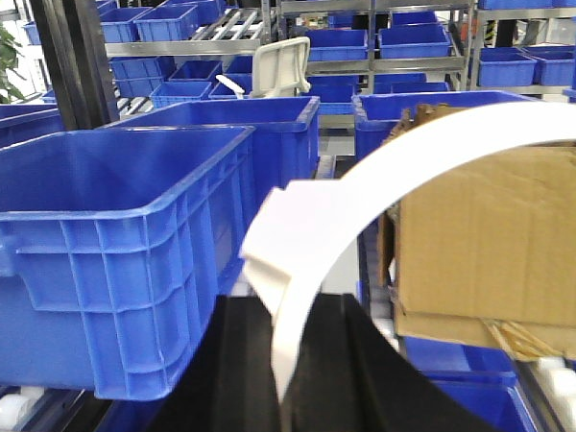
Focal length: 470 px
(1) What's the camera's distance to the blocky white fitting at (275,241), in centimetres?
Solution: 10
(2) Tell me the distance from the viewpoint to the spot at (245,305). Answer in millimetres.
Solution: 105
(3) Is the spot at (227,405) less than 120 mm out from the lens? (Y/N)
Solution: Y
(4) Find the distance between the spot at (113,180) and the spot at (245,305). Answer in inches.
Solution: 29
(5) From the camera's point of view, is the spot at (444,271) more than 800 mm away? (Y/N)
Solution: N
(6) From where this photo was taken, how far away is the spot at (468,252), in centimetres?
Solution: 43
